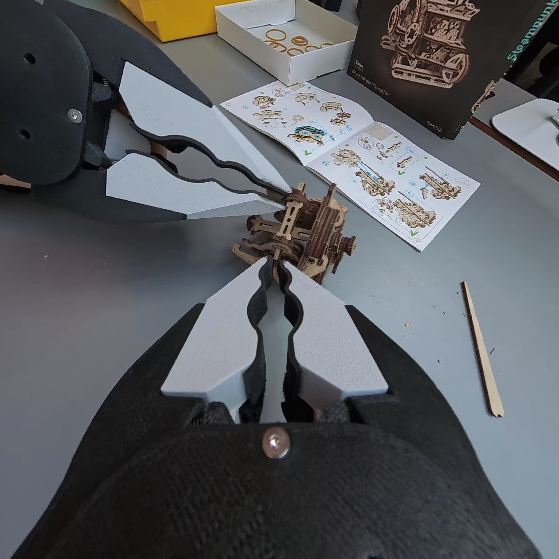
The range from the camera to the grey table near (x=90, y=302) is 7.0 in.
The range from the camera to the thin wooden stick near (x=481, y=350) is 7.1 in.
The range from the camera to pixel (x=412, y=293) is 8.0 in.
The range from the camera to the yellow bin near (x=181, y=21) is 14.0 in.
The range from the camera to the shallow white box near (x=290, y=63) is 12.3 in.
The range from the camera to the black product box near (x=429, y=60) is 11.0 in.
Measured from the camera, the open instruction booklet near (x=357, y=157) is 10.8 in away.
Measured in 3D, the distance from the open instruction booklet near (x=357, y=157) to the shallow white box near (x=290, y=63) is 6.6 in.
